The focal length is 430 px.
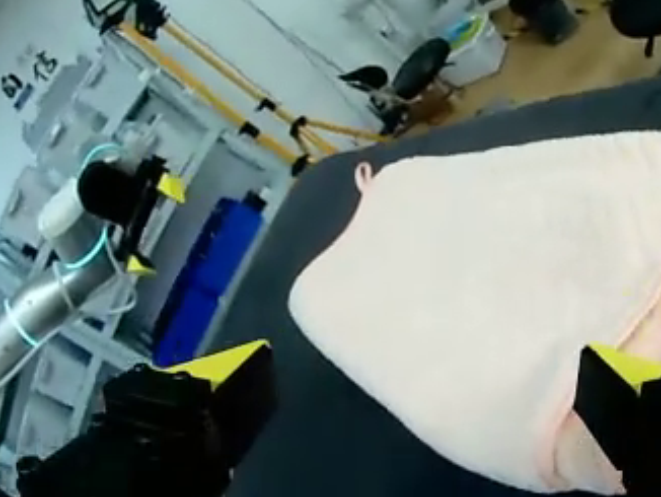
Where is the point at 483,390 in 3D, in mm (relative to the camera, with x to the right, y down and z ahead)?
(85, 85, 228)

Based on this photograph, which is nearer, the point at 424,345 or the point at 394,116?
the point at 424,345

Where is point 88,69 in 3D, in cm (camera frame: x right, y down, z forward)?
(-145.4, -94.0, 201.9)

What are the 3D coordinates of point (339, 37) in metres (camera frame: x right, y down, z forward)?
(0.010, -1.311, 2.460)

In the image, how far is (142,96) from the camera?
211.3cm

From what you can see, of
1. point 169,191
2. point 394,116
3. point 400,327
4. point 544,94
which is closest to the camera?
point 400,327

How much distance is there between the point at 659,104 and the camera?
0.705 ft

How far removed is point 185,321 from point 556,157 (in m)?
1.975

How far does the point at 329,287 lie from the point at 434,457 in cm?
20.8

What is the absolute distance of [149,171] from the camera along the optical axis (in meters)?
0.547

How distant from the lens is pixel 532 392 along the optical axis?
0.198 metres

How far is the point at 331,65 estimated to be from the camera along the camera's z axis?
2471 mm

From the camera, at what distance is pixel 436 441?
0.237 m

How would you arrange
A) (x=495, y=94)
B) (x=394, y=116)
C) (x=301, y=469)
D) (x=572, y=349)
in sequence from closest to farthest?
1. (x=572, y=349)
2. (x=301, y=469)
3. (x=495, y=94)
4. (x=394, y=116)

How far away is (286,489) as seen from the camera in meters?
0.414

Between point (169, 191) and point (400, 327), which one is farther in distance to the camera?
point (169, 191)

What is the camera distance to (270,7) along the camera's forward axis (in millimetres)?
2300

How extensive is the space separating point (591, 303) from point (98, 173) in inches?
23.48

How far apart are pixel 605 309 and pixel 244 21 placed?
8.455 ft

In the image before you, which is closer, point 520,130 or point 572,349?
point 572,349

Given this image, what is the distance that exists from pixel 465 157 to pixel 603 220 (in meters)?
0.162

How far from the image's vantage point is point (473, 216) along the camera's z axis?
12.42 inches

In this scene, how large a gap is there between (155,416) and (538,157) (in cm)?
29.7
